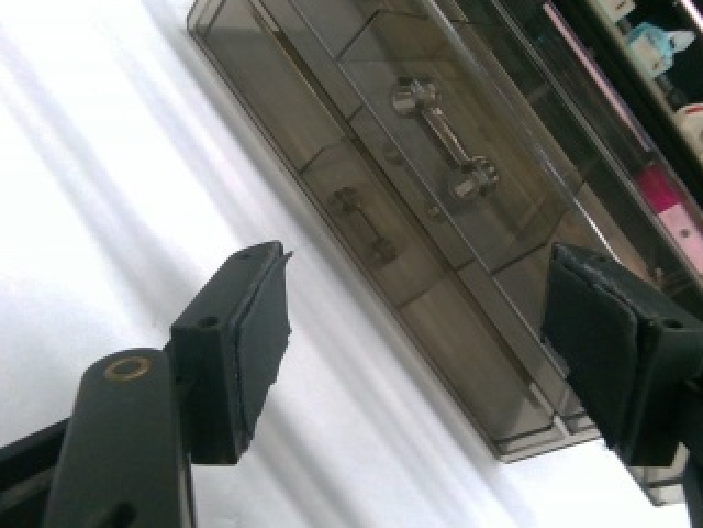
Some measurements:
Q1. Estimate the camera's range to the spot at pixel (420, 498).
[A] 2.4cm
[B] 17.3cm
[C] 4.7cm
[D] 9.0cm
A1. [B] 17.3cm

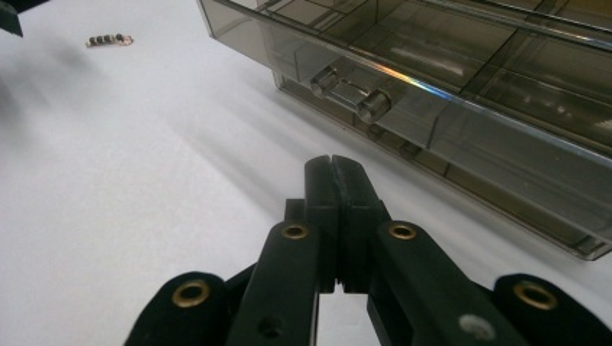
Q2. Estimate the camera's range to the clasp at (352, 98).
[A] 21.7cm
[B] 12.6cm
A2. [B] 12.6cm

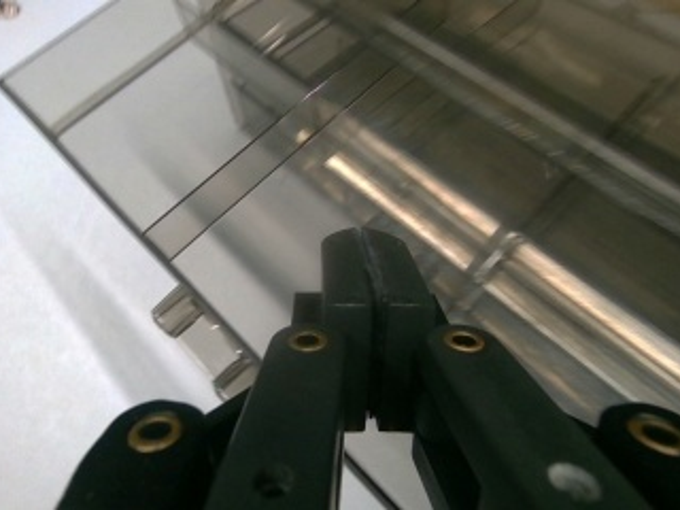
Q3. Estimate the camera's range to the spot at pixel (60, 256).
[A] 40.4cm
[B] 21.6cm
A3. [B] 21.6cm

